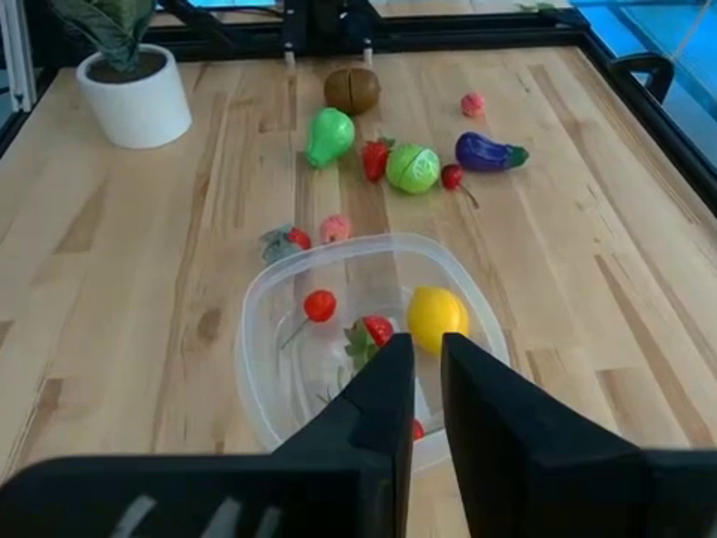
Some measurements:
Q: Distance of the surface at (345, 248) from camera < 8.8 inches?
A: no
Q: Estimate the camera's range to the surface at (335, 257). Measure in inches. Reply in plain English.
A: It's roughly 16.9 inches from the lens.
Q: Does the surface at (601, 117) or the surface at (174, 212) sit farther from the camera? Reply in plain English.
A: Farther: the surface at (601, 117)
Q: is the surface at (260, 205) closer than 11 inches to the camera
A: no
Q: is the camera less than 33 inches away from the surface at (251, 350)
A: yes
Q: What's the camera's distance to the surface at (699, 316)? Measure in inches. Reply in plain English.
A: Close to 15.4 inches.
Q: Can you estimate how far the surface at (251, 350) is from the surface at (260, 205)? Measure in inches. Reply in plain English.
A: Best guess: 7.0 inches.
